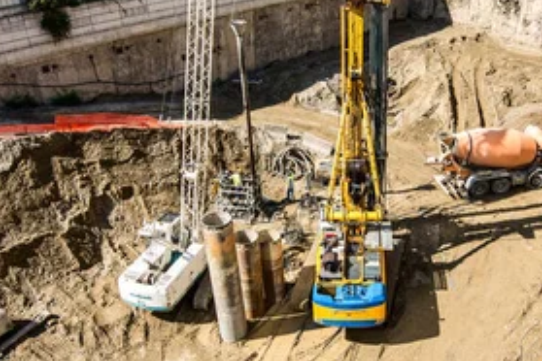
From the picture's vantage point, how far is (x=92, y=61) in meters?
29.6

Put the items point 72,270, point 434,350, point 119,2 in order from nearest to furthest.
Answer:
point 434,350 → point 72,270 → point 119,2

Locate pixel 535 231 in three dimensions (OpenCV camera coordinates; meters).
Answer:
(8.94, 1.74, 21.45)

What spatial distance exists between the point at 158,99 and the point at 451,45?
14.7 meters

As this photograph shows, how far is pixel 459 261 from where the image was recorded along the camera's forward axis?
2055 centimetres

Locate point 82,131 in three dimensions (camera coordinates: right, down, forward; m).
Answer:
(-6.85, -1.81, 24.91)

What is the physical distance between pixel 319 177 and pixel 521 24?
16.0 meters

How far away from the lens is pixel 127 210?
942 inches

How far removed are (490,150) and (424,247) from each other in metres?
4.66

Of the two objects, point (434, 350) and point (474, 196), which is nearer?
point (434, 350)

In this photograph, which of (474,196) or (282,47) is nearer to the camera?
(474,196)

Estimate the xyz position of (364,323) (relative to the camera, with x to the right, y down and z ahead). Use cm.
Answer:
(253, 384, 1741)

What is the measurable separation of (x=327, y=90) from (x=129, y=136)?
385 inches

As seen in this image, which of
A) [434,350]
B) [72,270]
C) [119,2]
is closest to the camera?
[434,350]

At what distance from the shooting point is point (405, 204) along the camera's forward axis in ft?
77.7

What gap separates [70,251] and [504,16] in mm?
24913

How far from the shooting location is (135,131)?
25475 millimetres

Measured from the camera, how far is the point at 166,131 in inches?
1018

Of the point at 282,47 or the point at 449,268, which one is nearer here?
the point at 449,268

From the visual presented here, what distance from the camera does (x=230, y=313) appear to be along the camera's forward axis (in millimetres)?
18162

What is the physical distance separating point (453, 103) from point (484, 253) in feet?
32.1

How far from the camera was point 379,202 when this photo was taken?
1974 cm

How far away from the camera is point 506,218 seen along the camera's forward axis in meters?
22.4
